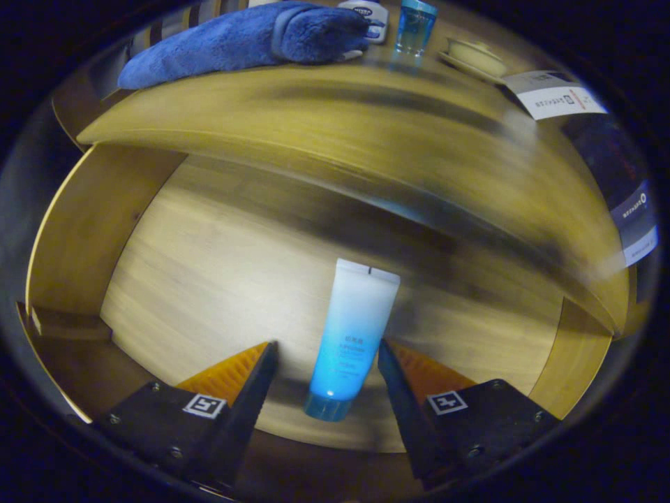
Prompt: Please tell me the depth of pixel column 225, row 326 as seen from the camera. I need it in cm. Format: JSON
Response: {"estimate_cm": 15}

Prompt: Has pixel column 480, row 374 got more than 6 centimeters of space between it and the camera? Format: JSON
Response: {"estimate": true}

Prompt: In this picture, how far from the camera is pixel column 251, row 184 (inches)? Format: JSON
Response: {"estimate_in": 7}

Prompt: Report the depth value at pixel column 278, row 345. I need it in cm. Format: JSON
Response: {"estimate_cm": 15}

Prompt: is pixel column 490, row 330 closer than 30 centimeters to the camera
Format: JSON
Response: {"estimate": true}

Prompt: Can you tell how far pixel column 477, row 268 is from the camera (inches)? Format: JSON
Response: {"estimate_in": 6}

